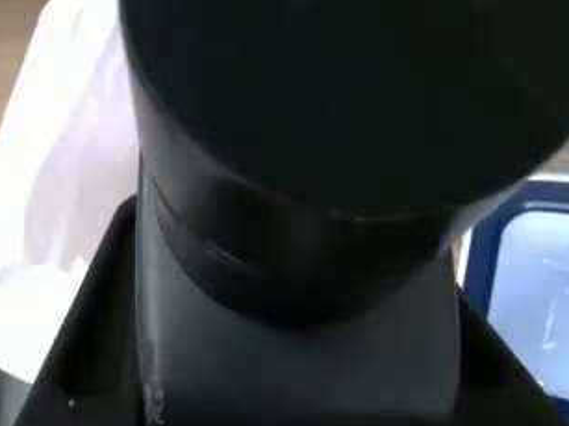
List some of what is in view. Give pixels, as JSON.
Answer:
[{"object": "shopping bag", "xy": [45, 187]}, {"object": "dark container", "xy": [362, 86]}]

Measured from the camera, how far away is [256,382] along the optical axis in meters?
0.068

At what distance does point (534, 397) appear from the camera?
0.088 m

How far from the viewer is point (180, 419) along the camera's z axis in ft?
0.222

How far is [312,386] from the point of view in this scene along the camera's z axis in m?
0.069

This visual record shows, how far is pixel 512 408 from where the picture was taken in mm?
86

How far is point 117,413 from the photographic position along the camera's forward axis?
0.246 ft
